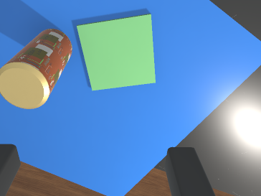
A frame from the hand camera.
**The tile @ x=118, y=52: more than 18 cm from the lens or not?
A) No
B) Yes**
B

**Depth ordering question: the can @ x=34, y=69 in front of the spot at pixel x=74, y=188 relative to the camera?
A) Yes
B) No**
A

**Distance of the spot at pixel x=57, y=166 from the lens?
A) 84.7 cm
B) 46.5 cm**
B

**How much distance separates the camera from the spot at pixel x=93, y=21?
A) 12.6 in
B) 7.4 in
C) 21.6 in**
A

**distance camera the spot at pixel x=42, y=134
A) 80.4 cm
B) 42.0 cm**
B

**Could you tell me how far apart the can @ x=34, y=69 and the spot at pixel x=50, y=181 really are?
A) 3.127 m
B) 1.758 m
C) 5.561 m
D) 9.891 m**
B

